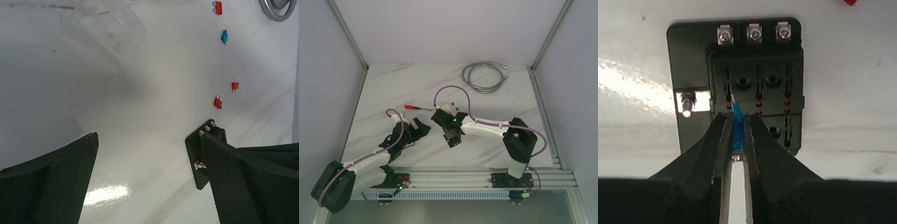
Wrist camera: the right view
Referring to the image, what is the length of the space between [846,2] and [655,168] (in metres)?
0.149

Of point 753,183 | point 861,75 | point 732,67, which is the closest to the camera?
point 753,183

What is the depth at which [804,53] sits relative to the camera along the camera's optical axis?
0.634ft

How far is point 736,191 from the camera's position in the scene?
0.369 feet

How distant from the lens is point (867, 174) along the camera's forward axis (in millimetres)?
236

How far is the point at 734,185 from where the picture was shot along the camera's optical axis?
111 millimetres

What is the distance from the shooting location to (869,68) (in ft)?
0.658

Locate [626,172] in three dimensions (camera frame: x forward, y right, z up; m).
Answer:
(0.220, -0.076, -0.037)

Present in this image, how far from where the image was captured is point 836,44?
0.192m

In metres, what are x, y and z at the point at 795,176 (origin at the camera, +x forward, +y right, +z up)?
(0.083, 0.011, -0.015)

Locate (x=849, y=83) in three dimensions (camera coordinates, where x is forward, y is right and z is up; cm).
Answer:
(20.4, 6.0, 1.7)

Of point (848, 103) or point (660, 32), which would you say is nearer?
point (660, 32)

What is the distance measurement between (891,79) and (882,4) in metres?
0.046

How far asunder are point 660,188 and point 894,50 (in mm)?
193

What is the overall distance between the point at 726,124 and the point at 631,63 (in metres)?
0.090

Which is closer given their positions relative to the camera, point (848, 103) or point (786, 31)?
point (786, 31)

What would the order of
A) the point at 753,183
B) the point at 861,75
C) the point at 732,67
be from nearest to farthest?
the point at 753,183, the point at 732,67, the point at 861,75

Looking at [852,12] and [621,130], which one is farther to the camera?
[621,130]

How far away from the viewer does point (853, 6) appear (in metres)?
0.183

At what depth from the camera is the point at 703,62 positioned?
186 millimetres

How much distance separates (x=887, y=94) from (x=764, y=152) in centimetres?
13.9

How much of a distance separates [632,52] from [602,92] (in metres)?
0.030

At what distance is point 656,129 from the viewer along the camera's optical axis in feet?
0.681
